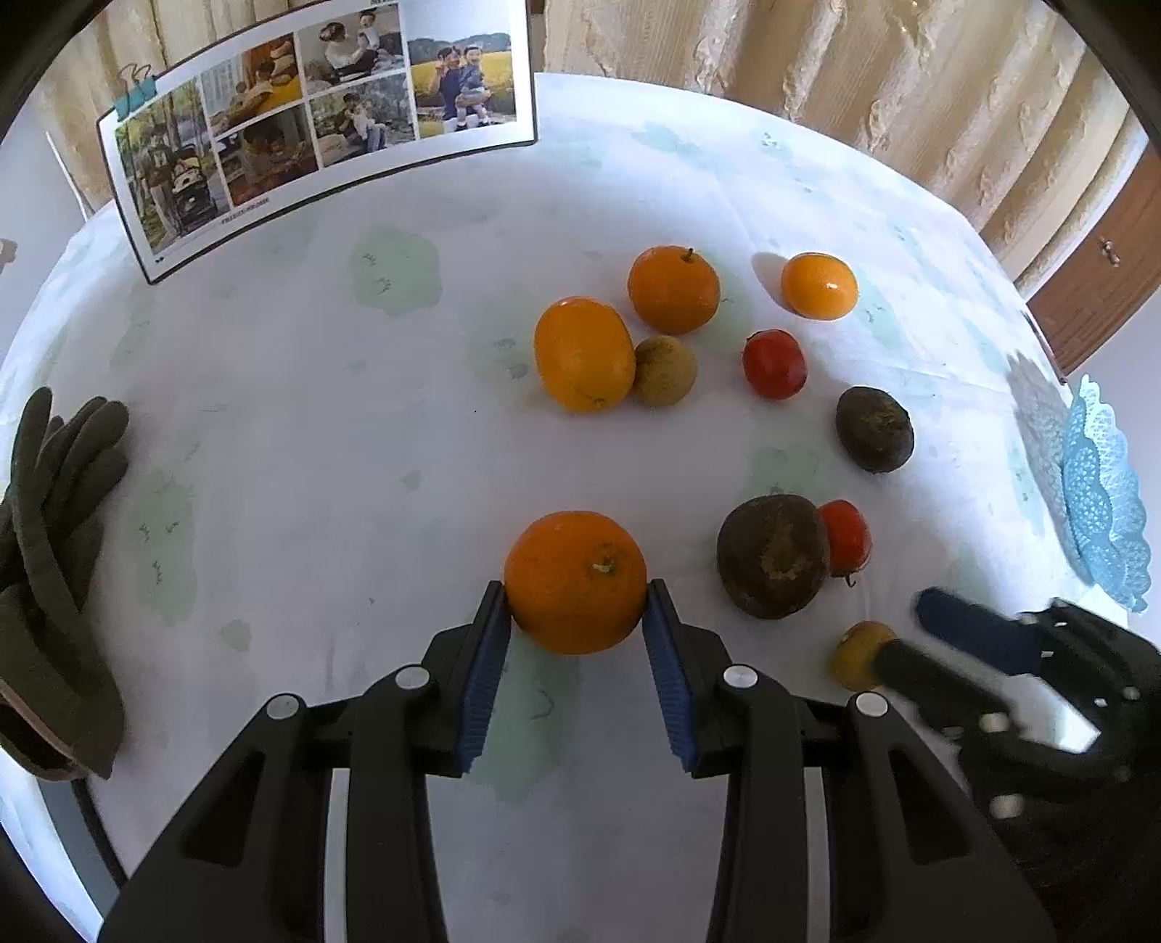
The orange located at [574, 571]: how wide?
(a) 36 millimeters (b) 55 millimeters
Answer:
a
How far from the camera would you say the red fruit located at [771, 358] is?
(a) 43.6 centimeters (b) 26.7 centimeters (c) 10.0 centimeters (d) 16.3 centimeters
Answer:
d
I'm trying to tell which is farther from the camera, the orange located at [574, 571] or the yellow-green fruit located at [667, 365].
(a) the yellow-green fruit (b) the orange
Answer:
a
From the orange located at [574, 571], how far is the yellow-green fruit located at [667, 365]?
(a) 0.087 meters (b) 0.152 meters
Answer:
a
